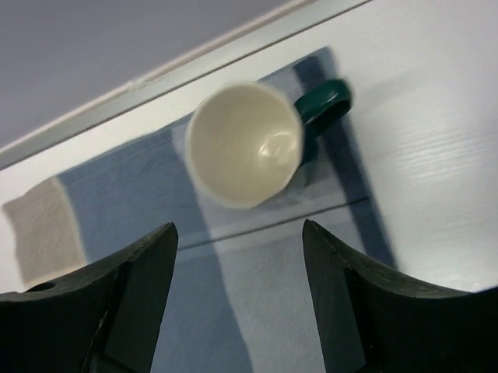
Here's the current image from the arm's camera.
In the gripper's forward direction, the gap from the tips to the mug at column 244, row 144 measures 3 in.
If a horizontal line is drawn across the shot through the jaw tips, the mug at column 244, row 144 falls above it.
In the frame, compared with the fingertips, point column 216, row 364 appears lower.
